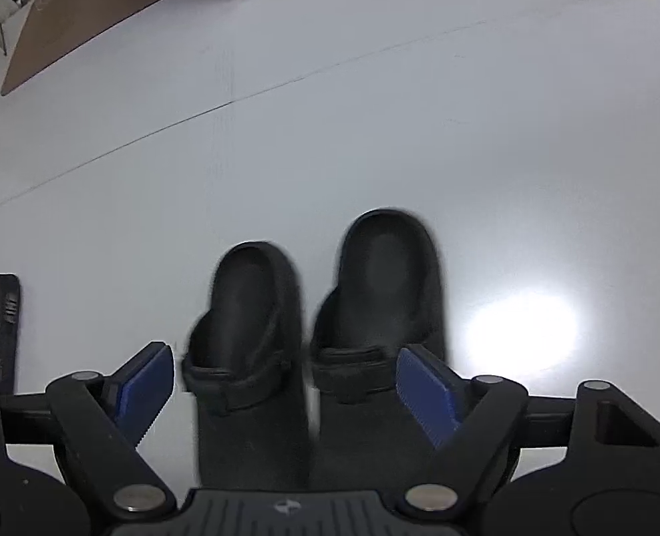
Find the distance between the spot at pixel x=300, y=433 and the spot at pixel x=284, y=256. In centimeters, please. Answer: 17.7cm
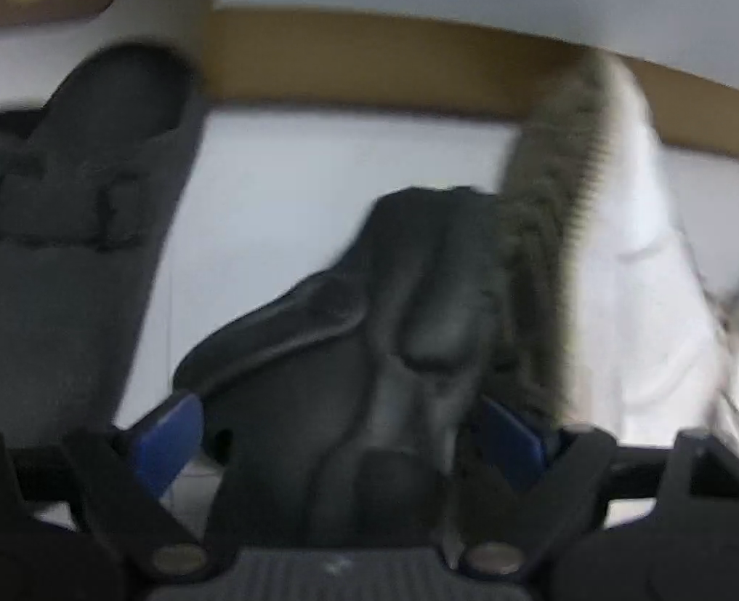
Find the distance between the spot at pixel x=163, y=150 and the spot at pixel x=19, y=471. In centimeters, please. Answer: 19.5cm
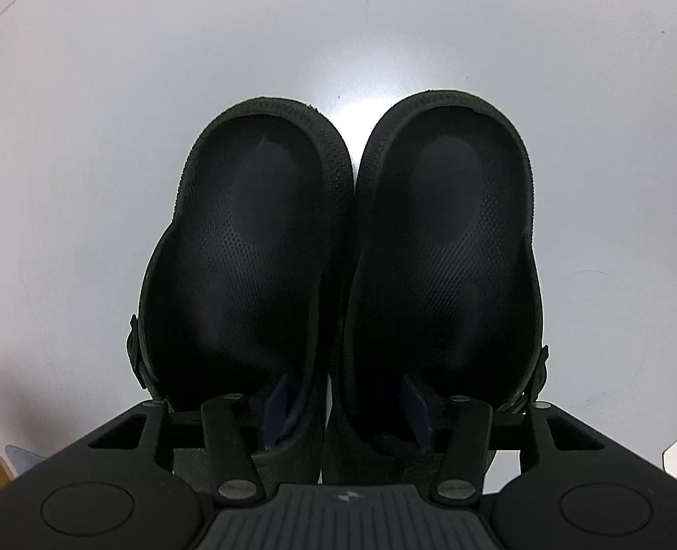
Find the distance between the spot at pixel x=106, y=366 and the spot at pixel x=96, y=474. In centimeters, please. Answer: 30.5cm
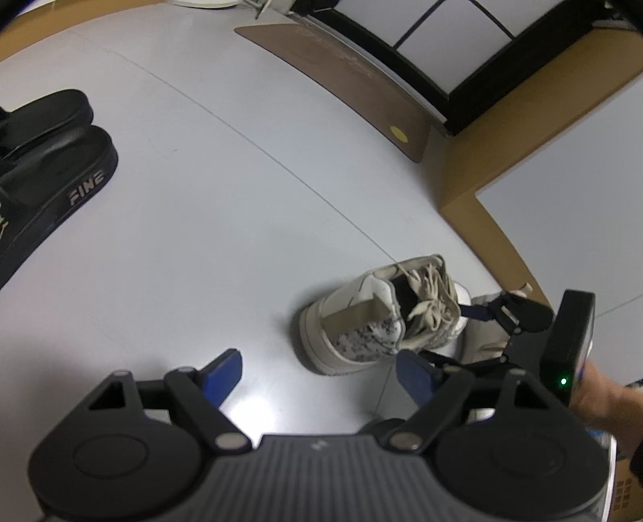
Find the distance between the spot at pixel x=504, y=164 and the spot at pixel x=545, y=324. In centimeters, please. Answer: 36.7cm
